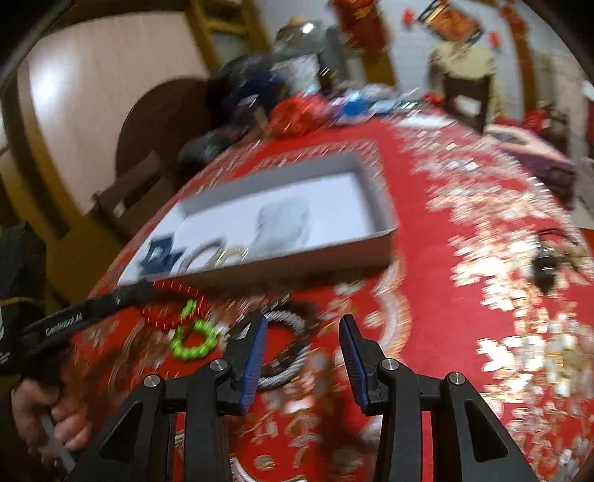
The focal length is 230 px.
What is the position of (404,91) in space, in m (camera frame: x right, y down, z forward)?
(0.506, -0.827, 0.781)

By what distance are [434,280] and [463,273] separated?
2.9 cm

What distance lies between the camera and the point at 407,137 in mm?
407

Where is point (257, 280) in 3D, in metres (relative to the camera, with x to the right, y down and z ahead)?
(-0.036, 0.015, 0.203)

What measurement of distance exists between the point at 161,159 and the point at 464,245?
130.6 centimetres

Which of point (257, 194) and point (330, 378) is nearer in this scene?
point (330, 378)

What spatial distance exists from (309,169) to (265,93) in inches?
26.31

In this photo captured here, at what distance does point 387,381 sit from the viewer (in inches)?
2.75

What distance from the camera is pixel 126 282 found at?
0.254 meters

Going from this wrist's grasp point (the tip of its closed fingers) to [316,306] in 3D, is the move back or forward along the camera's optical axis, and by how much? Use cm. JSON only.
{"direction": "forward", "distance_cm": 4.5}

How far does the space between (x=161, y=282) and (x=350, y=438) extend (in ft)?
0.731

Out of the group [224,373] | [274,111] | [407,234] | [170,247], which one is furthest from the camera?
[274,111]

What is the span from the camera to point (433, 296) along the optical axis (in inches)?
5.76

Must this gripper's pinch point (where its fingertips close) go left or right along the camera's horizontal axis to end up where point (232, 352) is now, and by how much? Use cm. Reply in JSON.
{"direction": "left", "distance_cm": 2.7}

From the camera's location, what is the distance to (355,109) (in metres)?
0.570

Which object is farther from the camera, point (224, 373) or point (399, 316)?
point (399, 316)

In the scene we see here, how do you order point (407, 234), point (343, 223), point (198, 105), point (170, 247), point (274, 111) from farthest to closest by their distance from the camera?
point (198, 105), point (274, 111), point (170, 247), point (343, 223), point (407, 234)

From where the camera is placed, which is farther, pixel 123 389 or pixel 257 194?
pixel 257 194

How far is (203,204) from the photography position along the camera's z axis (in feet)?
1.266

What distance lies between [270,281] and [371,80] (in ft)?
9.122

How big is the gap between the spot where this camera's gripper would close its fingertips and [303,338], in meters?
0.030

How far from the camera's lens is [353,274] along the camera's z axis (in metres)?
0.185

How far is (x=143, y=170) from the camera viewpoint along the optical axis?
2.605ft

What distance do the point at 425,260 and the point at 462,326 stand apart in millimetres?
68

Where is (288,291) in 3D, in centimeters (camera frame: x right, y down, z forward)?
(-0.8, 2.4, 19.3)

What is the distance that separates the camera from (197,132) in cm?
114.5

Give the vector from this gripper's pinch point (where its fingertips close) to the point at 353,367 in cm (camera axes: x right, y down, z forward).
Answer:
(2.1, 0.5, -4.6)
